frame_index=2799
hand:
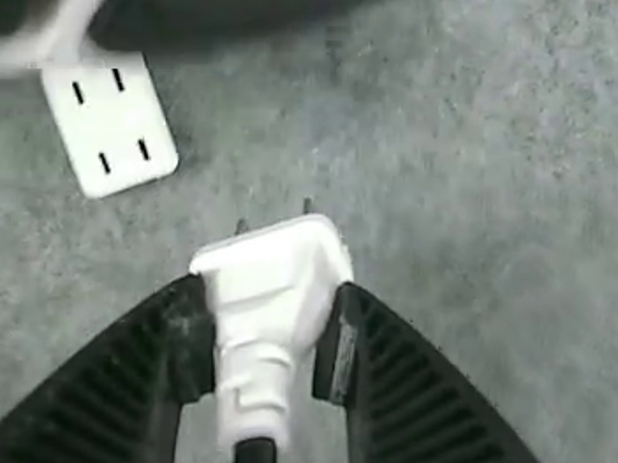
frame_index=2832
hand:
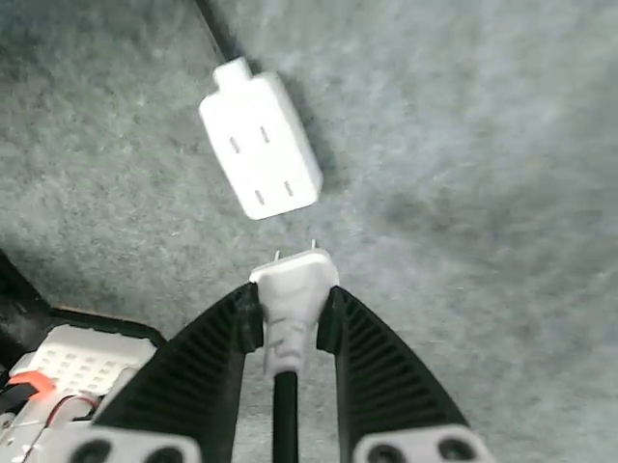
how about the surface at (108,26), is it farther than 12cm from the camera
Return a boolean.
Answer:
true
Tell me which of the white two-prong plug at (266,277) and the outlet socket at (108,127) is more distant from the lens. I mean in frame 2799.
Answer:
outlet socket
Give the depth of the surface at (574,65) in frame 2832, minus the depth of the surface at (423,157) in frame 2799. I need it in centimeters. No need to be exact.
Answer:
-14
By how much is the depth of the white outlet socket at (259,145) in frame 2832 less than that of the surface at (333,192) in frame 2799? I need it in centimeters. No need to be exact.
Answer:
13
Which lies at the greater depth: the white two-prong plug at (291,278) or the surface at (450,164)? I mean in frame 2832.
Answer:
surface at (450,164)
